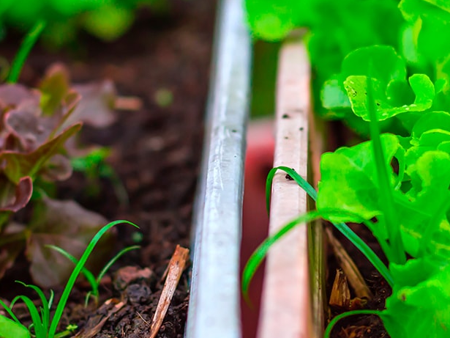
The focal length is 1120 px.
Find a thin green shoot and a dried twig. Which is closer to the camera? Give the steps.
Thin green shoot: at (384, 186), depth ~ 48.0 cm
Dried twig: at (350, 267), depth ~ 58.1 cm
Depths: 48.0 < 58.1
Closer to the camera: thin green shoot
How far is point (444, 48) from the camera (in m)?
0.59
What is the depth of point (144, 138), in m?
0.85
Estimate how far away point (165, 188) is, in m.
0.77
